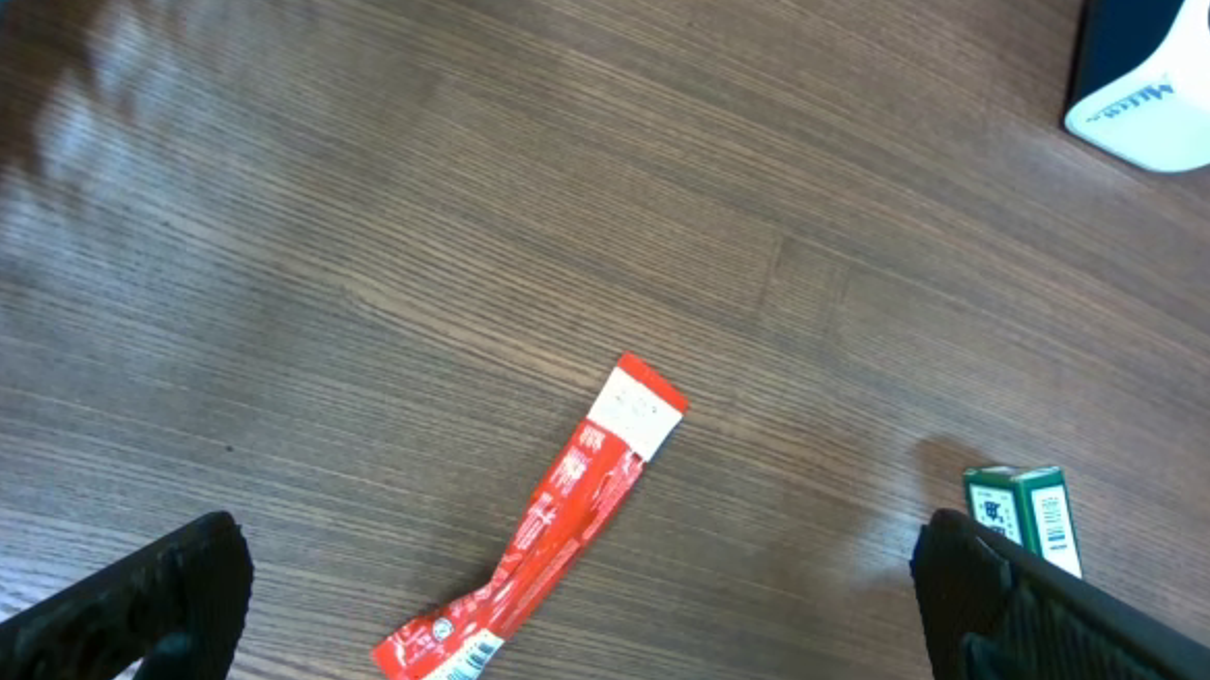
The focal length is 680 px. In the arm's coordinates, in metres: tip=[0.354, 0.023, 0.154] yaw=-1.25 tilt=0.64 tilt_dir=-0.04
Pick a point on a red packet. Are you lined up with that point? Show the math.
Red packet: at (440, 649)
Spot straight below the gripper: (466, 457)
Gap right in the picture ≈ -0.008 m
Gap up in the picture ≈ -0.068 m
Picture right, in the arm's axes = (cos(yaw), sin(yaw)) = (cos(-1.25), sin(-1.25)) = (0.315, -0.949)
Picture up, in the arm's axes = (-sin(yaw), cos(yaw)) = (0.949, 0.315)
Move = gap right × picture right + gap up × picture up = -0.008 × (0.315, -0.949) + (-0.068) × (0.949, 0.315) = (-0.067, -0.014) m
Target = tip + move = (0.354, 0.023) + (-0.067, -0.014) = (0.287, 0.009) m
Length of the move = √((-0.067)² + (-0.014)²) = 0.068 m
Lined up (within 0.02 m)? 0.068 ≥ 0.02, so no
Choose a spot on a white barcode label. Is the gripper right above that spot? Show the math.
White barcode label: at (1051, 496)
Spot straight below the gripper: (466, 457)
Gap right in the picture ≈ 0.245 m
Gap up in the picture ≈ -0.017 m
Picture right, in the arm's axes = (cos(yaw), sin(yaw)) = (cos(-1.25), sin(-1.25)) = (0.315, -0.949)
Picture up, in the arm's axes = (-sin(yaw), cos(yaw)) = (0.949, 0.315)
Move = gap right × picture right + gap up × picture up = 0.245 × (0.315, -0.949) + (-0.017) × (0.949, 0.315) = (0.061, -0.238) m
Target = tip + move = (0.354, 0.023) + (0.061, -0.238) = (0.415, -0.215) m
Length of the move = √(0.061² + (-0.238)²) = 0.246 m
Lined up (within 0.02 m)? 0.246 ≥ 0.02, so no
